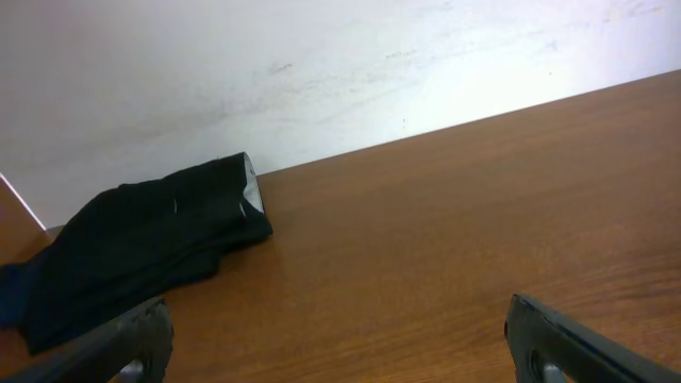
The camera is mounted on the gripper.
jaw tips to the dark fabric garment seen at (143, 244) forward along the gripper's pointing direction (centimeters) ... 30.1
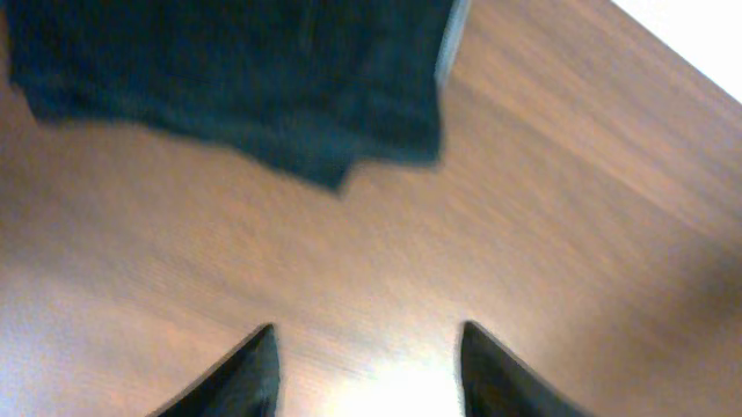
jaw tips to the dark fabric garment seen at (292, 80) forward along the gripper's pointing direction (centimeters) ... 21.3
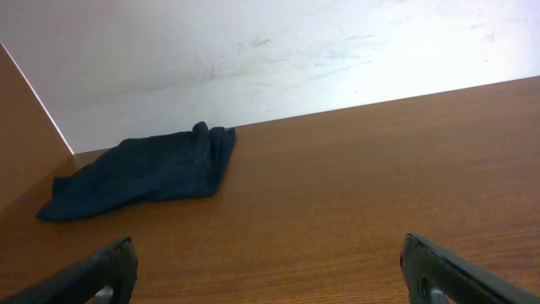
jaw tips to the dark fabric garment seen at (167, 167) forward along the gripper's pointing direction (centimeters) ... 33.9
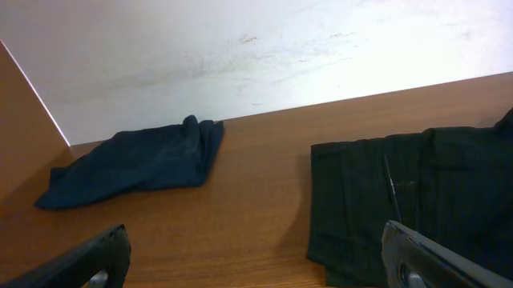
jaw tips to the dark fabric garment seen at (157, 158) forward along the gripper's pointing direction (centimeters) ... 33.9
